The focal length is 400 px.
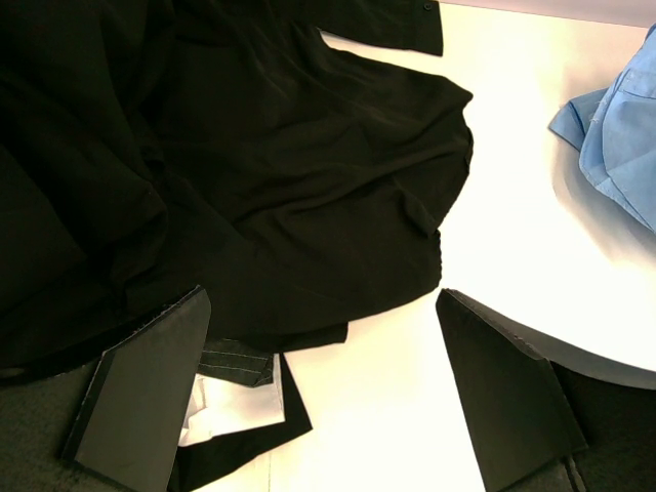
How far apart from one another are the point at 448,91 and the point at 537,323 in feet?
0.94

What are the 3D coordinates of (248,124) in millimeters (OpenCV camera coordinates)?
(-75, -116, 371)

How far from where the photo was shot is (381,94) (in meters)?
0.46

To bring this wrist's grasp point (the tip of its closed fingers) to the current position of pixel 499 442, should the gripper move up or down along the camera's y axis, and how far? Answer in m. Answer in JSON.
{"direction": "down", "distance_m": 0.029}

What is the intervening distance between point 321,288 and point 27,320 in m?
0.22

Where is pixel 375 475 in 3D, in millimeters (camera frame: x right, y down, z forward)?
(37, 180, 316)

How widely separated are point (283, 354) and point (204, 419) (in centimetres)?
7.9

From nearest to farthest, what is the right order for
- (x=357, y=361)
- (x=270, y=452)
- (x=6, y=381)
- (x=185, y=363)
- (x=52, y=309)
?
(x=6, y=381) < (x=185, y=363) < (x=52, y=309) < (x=270, y=452) < (x=357, y=361)

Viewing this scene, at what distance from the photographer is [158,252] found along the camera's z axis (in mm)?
306

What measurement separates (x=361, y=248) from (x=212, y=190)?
14.5cm

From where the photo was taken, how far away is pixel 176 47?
378 millimetres

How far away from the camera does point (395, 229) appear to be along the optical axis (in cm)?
40.2

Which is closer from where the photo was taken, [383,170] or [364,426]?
[364,426]

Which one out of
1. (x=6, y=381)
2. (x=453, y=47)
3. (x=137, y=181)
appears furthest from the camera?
(x=453, y=47)

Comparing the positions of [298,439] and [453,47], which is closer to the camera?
[298,439]

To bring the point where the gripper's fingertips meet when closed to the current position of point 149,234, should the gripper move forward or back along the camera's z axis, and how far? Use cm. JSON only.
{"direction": "forward", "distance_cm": 13.9}

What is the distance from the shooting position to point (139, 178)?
21.2cm

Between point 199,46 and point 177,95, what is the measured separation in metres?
0.07

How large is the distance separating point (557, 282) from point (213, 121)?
383 millimetres

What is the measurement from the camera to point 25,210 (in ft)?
0.53

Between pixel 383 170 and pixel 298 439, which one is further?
pixel 383 170

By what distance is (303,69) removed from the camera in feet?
1.55

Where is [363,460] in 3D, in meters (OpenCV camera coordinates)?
(0.027, 0.170, 0.319)

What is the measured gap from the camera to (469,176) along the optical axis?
1.528ft

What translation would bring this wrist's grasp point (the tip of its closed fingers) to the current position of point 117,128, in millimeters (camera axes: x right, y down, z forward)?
(-91, -72, 24)

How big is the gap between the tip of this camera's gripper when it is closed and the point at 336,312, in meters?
0.20

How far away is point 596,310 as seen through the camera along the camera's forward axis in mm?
415
